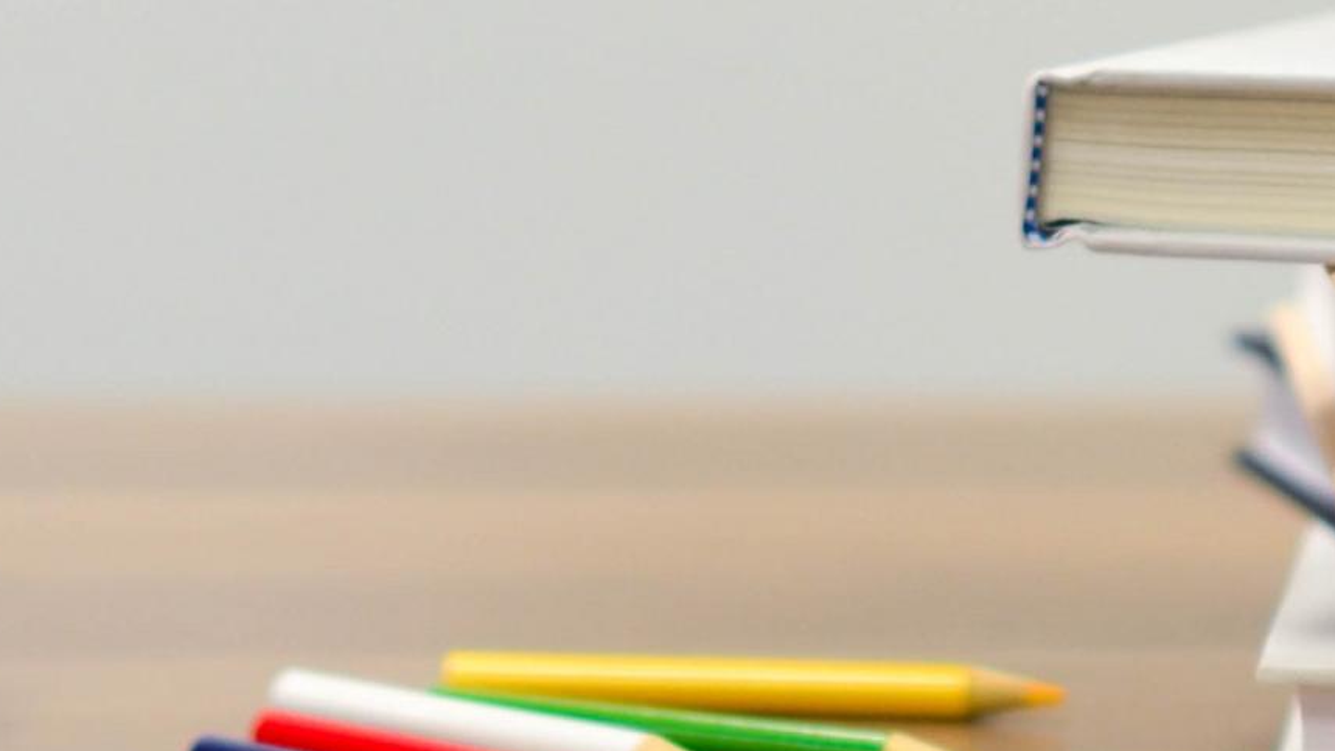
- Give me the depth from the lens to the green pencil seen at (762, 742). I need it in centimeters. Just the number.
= 65
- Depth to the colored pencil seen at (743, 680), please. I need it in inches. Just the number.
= 27
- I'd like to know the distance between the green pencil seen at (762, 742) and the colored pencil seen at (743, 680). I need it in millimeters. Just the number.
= 27
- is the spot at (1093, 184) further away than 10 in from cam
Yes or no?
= yes
